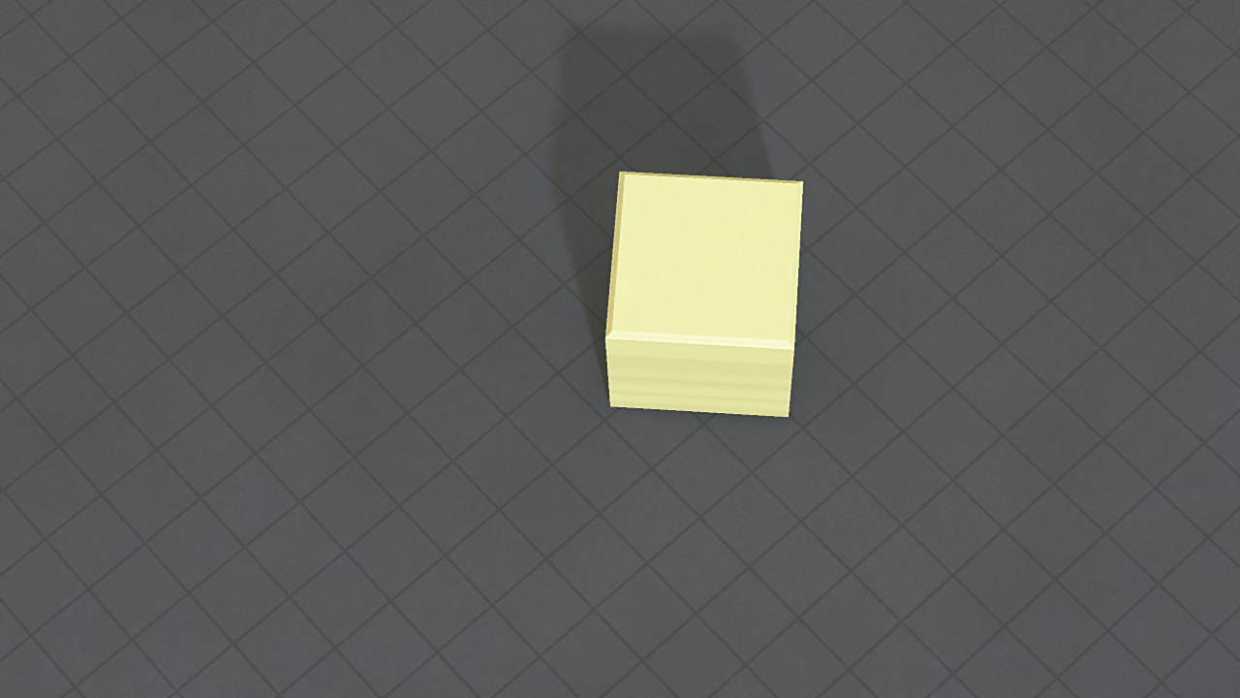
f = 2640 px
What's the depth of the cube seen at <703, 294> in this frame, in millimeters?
382 mm
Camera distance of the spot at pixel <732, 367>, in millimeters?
387 mm
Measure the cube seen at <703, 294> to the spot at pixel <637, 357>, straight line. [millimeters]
14 mm
